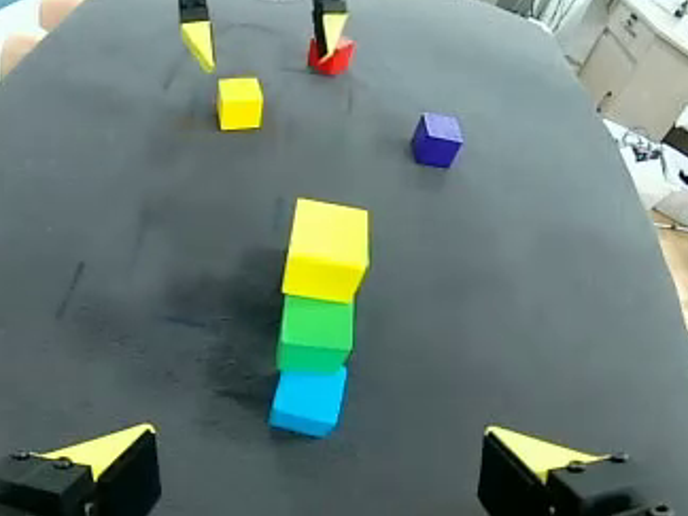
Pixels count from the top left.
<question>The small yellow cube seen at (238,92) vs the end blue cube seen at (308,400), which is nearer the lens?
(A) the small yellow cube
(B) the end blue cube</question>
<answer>B</answer>
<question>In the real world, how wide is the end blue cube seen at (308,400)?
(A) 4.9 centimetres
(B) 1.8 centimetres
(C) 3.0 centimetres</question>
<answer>C</answer>
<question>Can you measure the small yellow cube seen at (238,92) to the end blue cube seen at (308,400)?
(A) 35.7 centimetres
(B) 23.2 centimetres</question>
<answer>B</answer>
